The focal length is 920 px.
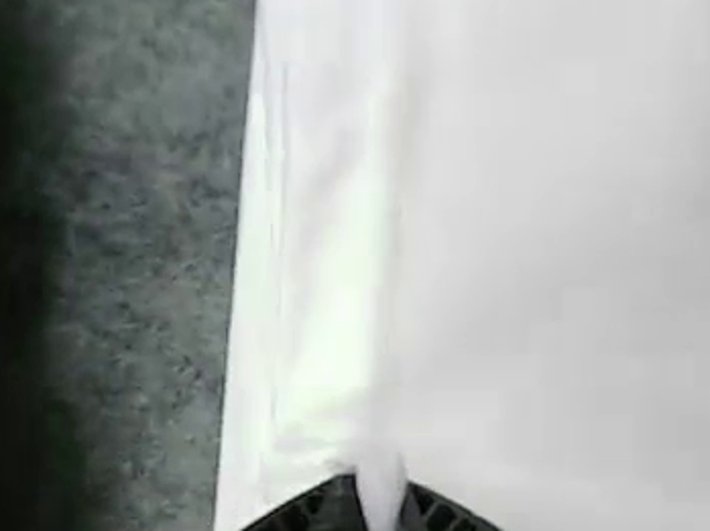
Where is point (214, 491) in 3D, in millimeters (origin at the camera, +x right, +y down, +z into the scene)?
(-25, 40, 162)

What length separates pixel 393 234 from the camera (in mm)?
145

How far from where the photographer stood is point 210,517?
16.3cm

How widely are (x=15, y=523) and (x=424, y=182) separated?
0.309 ft

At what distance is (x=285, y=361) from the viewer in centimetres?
14.9

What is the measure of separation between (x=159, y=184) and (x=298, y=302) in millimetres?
30

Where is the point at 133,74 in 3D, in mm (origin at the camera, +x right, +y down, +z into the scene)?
(-34, -30, 150)

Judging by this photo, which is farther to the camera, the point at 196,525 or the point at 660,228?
the point at 196,525

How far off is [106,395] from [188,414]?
1.4 cm

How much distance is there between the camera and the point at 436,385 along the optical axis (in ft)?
0.485

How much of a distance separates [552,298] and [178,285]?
62mm

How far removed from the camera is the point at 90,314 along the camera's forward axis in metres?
0.157

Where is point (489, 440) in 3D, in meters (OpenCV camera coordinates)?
(0.022, 0.029, 0.148)

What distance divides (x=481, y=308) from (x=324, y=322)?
25 mm

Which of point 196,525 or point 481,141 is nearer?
point 481,141

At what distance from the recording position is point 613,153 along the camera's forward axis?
0.142 m

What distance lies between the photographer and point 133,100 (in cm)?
15.1

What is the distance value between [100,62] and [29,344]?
0.048 m

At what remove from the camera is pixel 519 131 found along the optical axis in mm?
143

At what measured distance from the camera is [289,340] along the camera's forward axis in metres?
0.149
